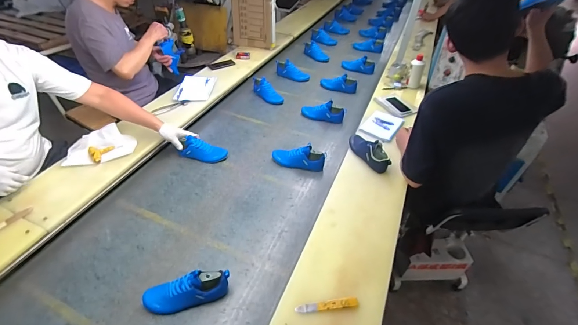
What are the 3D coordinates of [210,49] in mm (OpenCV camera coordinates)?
(-640, -920, 2307)

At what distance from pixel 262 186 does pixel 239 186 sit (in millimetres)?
93

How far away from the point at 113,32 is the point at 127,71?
243mm

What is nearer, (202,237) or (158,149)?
(202,237)

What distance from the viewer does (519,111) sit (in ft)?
3.21

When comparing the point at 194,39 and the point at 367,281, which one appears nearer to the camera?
the point at 367,281

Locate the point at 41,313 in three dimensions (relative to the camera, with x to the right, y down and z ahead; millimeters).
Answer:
(-685, 417, 786)

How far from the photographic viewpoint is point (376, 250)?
2.958 ft

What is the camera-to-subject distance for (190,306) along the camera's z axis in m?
0.80

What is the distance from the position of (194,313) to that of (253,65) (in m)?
1.52

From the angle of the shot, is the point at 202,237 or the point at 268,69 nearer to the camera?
the point at 202,237

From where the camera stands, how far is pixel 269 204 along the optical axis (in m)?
1.09

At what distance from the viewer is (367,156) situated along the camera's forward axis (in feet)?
3.90

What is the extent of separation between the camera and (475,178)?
1.16 metres

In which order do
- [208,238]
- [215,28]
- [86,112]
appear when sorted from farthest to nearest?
1. [215,28]
2. [86,112]
3. [208,238]

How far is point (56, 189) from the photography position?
1048 mm

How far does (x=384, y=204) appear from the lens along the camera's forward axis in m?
1.03

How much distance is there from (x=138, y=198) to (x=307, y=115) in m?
0.91

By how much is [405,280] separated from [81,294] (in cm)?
142.1

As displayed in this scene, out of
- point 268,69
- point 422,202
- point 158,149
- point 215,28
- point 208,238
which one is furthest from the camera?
point 215,28

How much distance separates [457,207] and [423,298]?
75.2 centimetres

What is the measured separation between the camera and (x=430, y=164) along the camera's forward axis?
1.00 m

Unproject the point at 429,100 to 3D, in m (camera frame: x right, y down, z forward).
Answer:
(0.458, -0.202, 0.929)
